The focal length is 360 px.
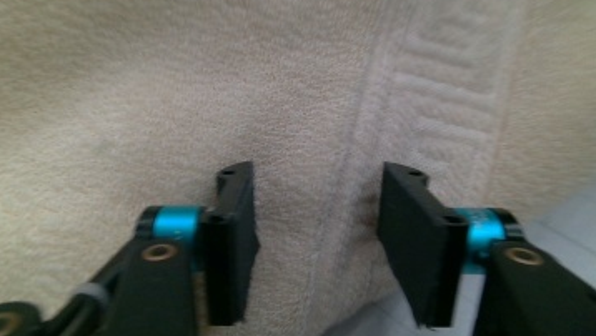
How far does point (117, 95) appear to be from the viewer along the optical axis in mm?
120

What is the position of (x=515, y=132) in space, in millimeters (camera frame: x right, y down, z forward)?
(75, -12, 128)

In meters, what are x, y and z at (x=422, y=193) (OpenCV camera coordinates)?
(0.030, 0.006, 0.088)

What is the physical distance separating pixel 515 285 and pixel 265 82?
97 millimetres

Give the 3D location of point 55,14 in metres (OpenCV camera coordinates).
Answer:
(-0.080, -0.051, 0.116)

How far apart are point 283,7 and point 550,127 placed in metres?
0.104

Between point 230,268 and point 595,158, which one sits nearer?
point 230,268

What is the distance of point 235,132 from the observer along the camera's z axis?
121 mm

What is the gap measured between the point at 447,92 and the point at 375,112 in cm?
3.1

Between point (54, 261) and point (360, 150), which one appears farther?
point (360, 150)

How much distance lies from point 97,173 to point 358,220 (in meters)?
0.083

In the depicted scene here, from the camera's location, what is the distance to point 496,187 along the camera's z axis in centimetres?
11.8

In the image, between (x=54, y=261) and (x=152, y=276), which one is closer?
(x=152, y=276)

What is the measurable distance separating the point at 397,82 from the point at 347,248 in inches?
2.57

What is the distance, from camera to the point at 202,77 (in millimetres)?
127

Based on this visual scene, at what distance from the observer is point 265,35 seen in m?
0.134

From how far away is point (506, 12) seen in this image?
155 millimetres

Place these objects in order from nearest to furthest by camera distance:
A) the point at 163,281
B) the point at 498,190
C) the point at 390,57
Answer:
the point at 163,281 → the point at 498,190 → the point at 390,57

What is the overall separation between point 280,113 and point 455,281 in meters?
0.076

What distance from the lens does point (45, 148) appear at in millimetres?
112

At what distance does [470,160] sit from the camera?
0.123m

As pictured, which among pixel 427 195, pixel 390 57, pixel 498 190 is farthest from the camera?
pixel 390 57

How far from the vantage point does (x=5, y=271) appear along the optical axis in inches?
3.66
